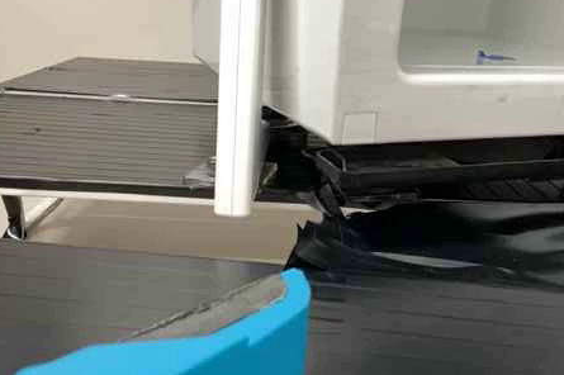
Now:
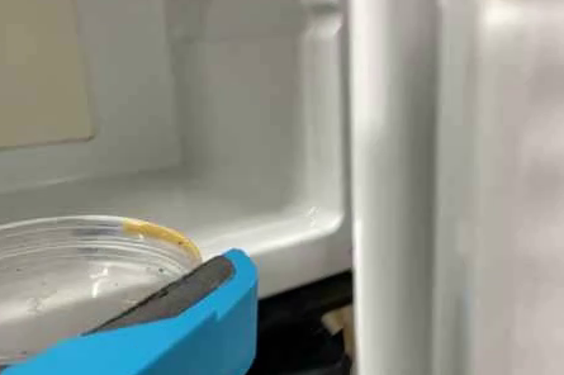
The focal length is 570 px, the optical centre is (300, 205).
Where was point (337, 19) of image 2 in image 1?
out of view
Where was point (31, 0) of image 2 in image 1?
out of view
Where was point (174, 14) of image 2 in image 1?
out of view
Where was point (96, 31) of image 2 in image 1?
out of view
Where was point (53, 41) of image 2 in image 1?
out of view
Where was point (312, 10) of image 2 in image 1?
out of view
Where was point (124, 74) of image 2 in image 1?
out of view
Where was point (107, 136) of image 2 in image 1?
out of view
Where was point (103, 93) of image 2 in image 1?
out of view
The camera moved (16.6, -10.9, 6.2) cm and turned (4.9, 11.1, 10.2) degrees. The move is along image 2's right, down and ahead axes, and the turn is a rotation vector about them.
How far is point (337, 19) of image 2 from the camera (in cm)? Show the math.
Match in image 1: out of view, so can't triangulate
Estimated depth ~ 36.9 cm
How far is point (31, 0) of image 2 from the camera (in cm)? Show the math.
Match in image 1: out of view, so can't triangulate
Estimated depth ~ 50.2 cm
